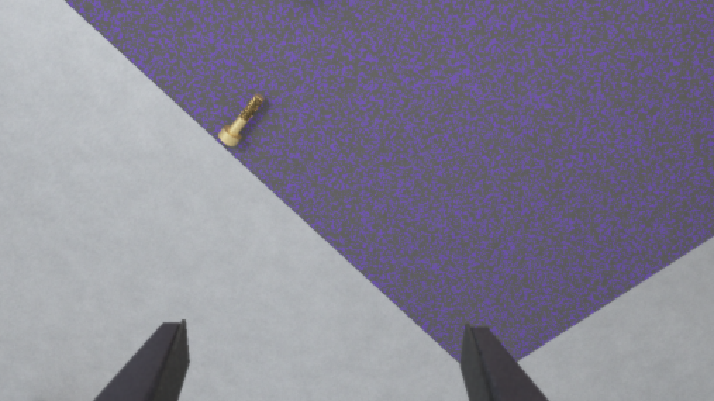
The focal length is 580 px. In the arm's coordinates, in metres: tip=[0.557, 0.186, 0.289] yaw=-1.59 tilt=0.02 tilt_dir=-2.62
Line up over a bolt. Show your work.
Bolt: at (240, 123)
Where the gripper would land: (325, 12)
Gap right in the image ≈ -0.061 m
Gap up in the image ≈ -0.078 m
Image right, in the arm's axes = (cos(yaw), sin(yaw)) = (cos(-1.59), sin(-1.59)) = (-0.019, -1.000)
Image up, in the arm's axes = (-sin(yaw), cos(yaw)) = (1.000, -0.019)
Move = gap right · image right + gap up · image up = -0.061 · (-0.019, -1.000) + (-0.078) · (1.000, -0.019) = (-0.077, 0.062) m
Goal = tip + move = (0.557, 0.186) + (-0.077, 0.062) = (0.480, 0.248) m
Length of the move = √((-0.077)² + 0.062²) = 0.099 m
Lined up before moving (within 0.02 m)? 0.099 ≥ 0.02, so no
